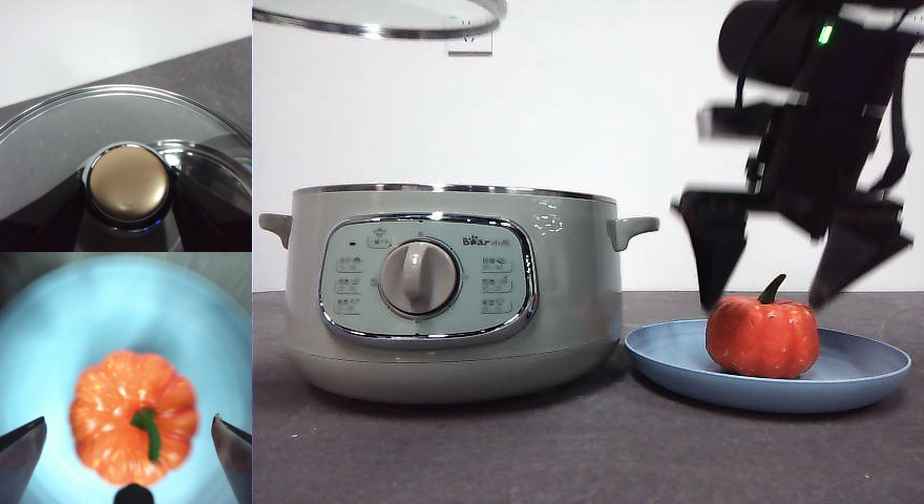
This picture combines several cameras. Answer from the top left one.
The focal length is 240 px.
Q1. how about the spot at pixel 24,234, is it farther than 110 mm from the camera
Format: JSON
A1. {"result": false}

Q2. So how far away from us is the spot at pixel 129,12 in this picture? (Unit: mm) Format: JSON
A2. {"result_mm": 713}

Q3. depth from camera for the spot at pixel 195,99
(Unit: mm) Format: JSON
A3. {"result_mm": 693}

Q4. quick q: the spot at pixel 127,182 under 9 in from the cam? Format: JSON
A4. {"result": true}

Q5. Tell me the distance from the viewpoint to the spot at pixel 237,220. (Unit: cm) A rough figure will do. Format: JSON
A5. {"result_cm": 7}

